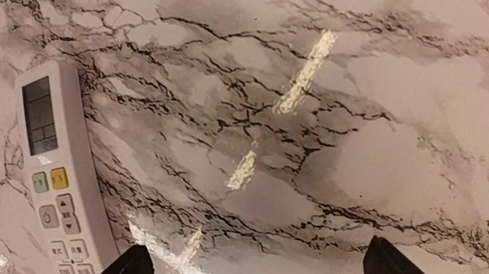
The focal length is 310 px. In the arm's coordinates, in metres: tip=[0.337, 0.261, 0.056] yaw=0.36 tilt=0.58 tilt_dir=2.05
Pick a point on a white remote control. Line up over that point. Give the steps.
White remote control: at (58, 166)
Where the gripper would land: (264, 226)
Gap right in the picture ≈ -0.098 m
Gap up in the picture ≈ 0.026 m
Picture right, in the arm's axes = (cos(yaw), sin(yaw)) = (cos(0.36), sin(0.36)) = (0.936, 0.352)
Picture up, in the arm's axes = (-sin(yaw), cos(yaw)) = (-0.352, 0.936)
Move = gap right × picture right + gap up × picture up = -0.098 × (0.936, 0.352) + 0.026 × (-0.352, 0.936) = (-0.101, -0.010) m
New position = tip + move = (0.337, 0.261) + (-0.101, -0.010) = (0.236, 0.251) m
Length of the move = √((-0.101)² + (-0.010)²) = 0.101 m
Already lined up (within 0.02 m)? 0.101 ≥ 0.02, so no
